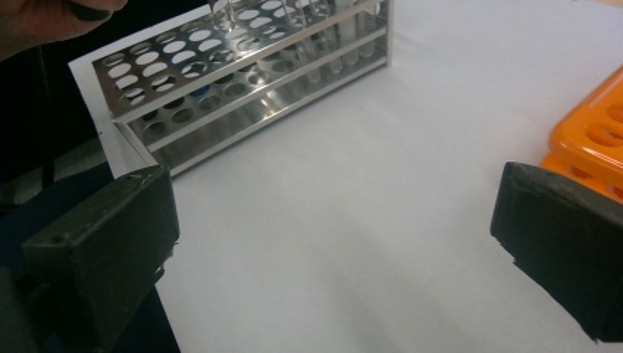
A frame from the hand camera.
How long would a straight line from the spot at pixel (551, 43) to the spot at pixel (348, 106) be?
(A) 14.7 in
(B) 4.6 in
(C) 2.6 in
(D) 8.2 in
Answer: (D)
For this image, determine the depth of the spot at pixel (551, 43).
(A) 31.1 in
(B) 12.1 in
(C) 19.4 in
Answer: (B)
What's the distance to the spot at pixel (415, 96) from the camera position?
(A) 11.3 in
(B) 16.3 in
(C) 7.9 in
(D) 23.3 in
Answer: (A)
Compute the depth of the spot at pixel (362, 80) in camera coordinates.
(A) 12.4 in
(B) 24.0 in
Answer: (A)
